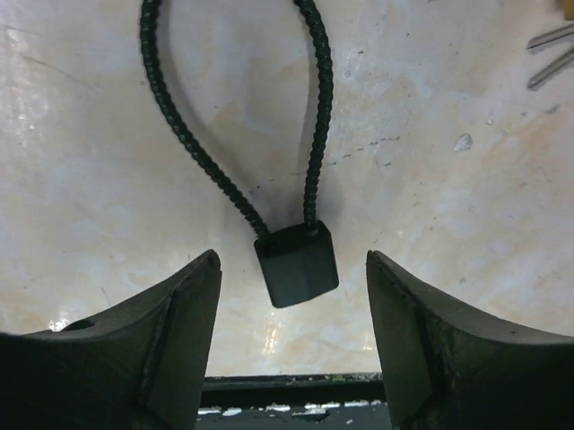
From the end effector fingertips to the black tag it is 0.003m.
